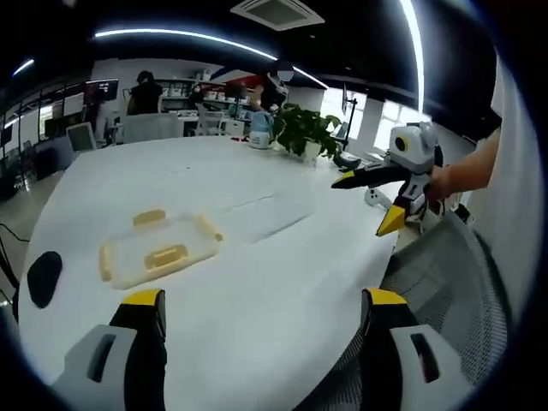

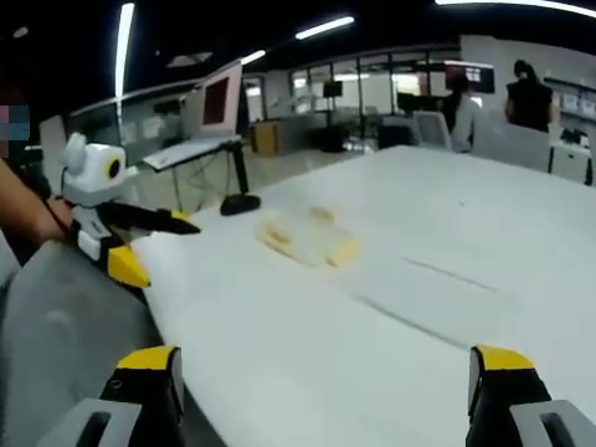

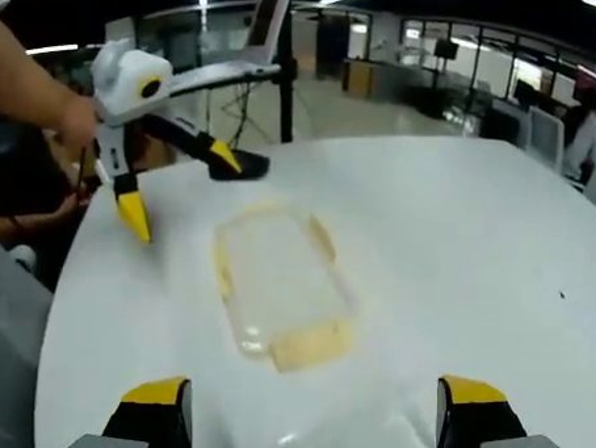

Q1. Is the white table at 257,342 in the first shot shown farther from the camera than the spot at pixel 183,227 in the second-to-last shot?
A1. No

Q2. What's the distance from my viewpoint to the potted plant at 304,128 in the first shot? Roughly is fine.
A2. Approx. 30 inches

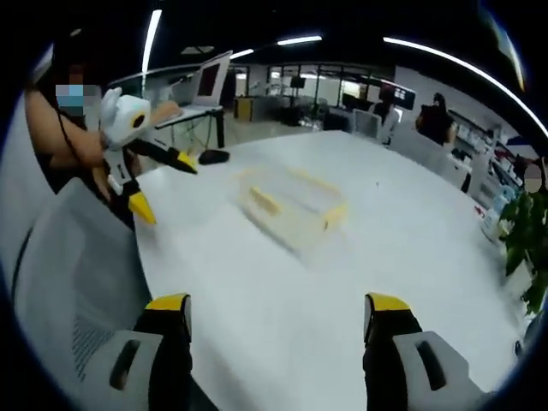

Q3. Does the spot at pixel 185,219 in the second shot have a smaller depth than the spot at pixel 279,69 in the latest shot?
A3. Yes

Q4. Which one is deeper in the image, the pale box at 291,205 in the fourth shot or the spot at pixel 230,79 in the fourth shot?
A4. The spot at pixel 230,79 in the fourth shot

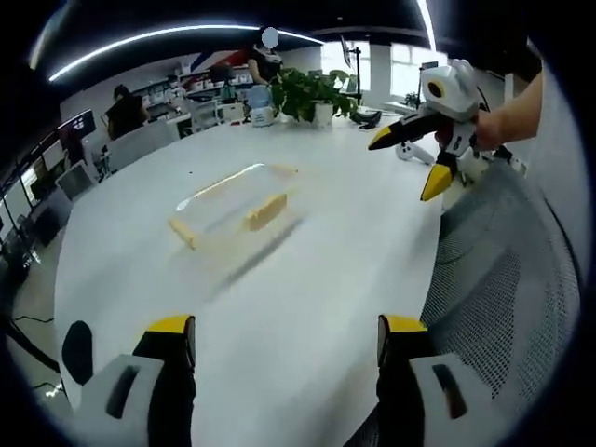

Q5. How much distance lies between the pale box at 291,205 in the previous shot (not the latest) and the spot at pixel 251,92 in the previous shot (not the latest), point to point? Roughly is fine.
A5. Approx. 223 inches

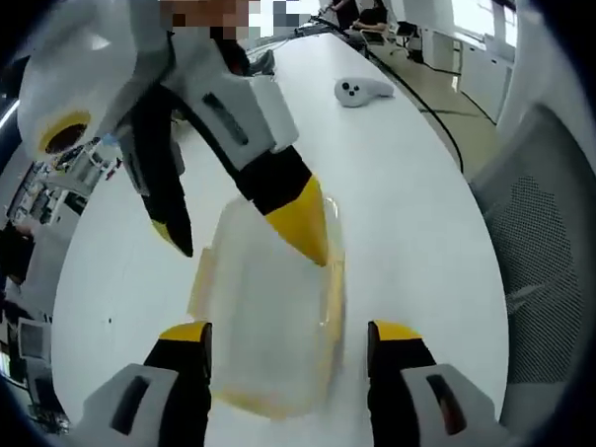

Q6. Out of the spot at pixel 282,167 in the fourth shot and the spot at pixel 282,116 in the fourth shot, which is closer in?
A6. The spot at pixel 282,167 in the fourth shot

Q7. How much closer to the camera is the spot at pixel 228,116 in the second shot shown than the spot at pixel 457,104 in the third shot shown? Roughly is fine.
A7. 128 inches

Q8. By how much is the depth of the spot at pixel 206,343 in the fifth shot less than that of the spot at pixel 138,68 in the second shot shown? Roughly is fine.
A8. 154 inches

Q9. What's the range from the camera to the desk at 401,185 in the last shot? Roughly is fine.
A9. Approx. 10 inches

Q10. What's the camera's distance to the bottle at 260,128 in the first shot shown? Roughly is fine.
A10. Approx. 37 inches

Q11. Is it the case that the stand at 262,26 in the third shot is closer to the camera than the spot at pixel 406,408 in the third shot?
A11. No

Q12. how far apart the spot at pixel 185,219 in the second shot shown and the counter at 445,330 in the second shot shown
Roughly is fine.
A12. Approx. 13 inches

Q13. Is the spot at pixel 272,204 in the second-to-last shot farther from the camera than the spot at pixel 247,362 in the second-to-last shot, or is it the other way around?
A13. The spot at pixel 272,204 in the second-to-last shot

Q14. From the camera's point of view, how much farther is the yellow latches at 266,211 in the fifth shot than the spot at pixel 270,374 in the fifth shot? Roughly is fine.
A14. Approx. 3 inches

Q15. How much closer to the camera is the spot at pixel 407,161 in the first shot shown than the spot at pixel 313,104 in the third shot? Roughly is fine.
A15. 145 inches

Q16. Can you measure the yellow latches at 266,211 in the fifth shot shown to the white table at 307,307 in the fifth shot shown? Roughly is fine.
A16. Approx. 5 inches

